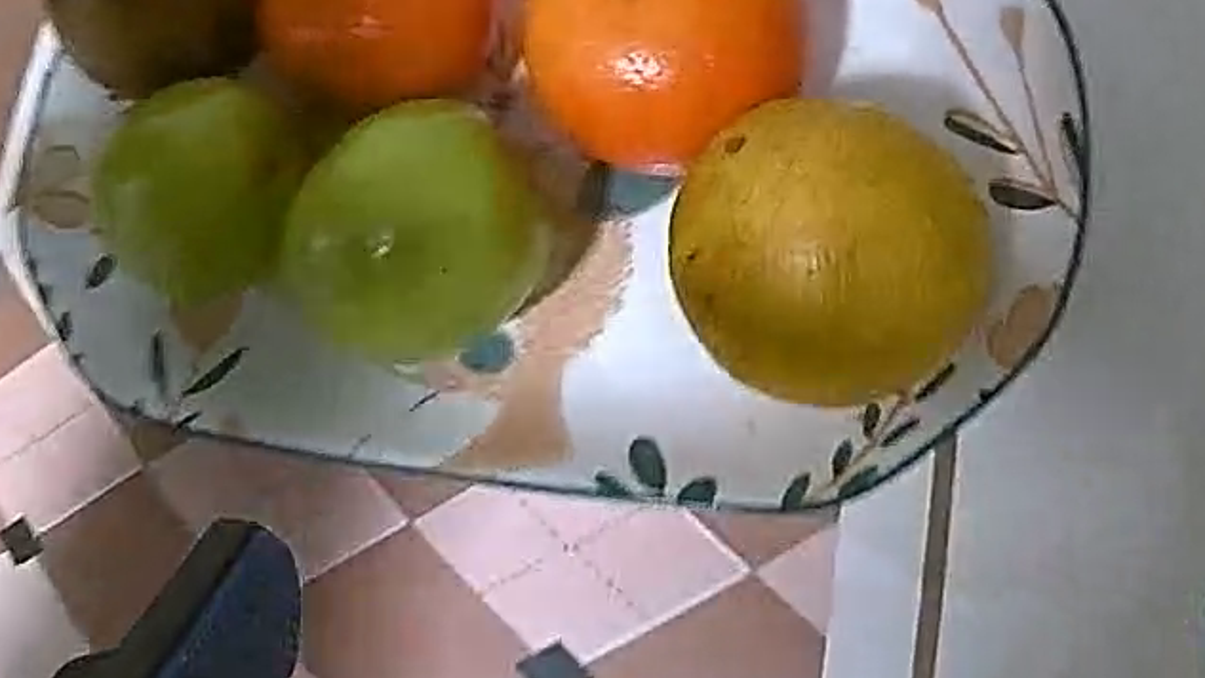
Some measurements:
The apple near (415, 239) is the target. Which way does the orange near (659, 16) have to move in the image to reach it, right or left?
=> left
is a 8 cm opening between the fingers too small for the round yellow lemon near (829, 246)?
=> no
Which way, left or right, should the apple near (415, 239) be dragged across the image to reach the round yellow lemon near (829, 246)?
=> right
Looking through the camera, how would the round yellow lemon near (829, 246) have to move, left/right, up/down and forward/back, to end up at the floral oval plate near (594, 393)? Report lengths in centimetres. Use signs: + is left and down and forward.
=> [4.9, 3.5, 5.3]
Up or down: where is the orange near (659, 16) in the image relative to the apple near (415, 239)?
=> up
